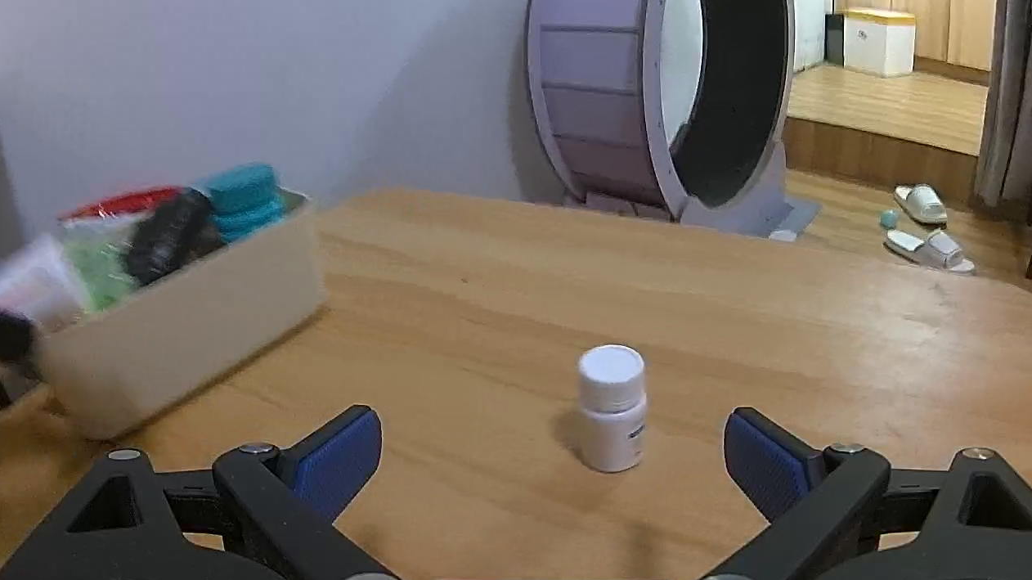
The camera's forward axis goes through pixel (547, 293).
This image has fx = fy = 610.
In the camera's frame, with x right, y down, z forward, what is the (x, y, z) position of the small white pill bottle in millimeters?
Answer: [24, 49, 222]
